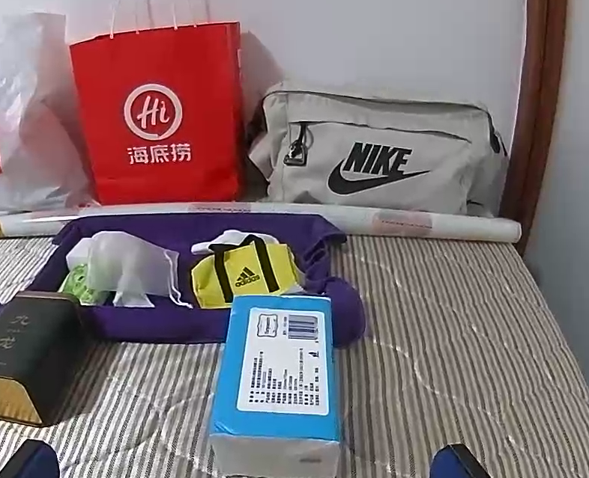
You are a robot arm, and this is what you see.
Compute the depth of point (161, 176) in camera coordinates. about 66.8 cm
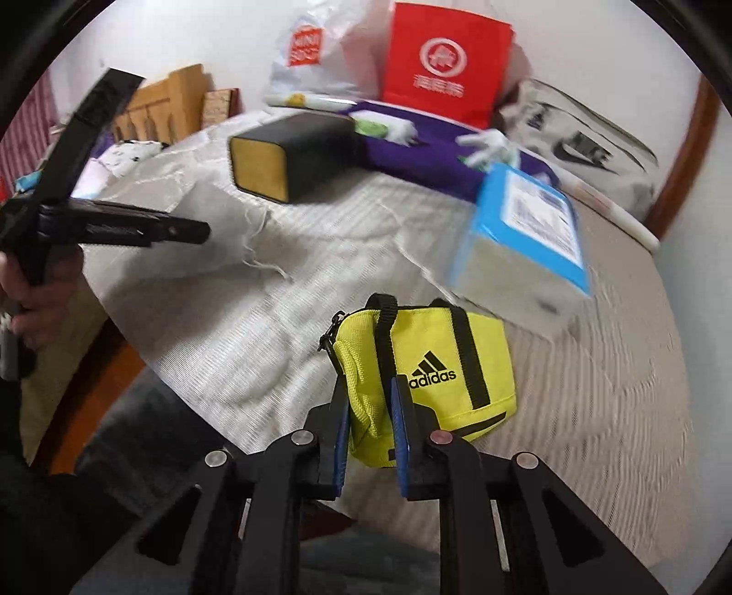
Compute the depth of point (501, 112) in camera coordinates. about 40.9 cm
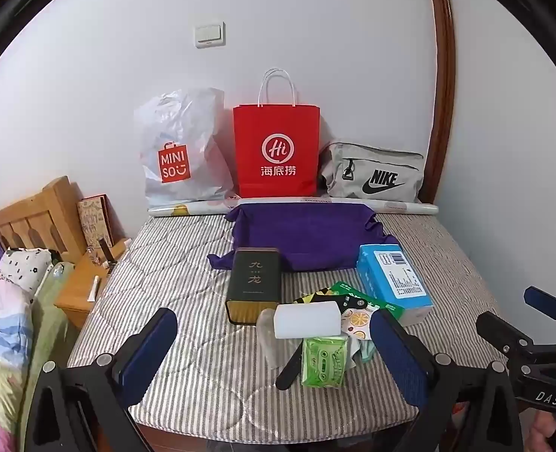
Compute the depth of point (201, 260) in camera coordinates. about 46.0 cm
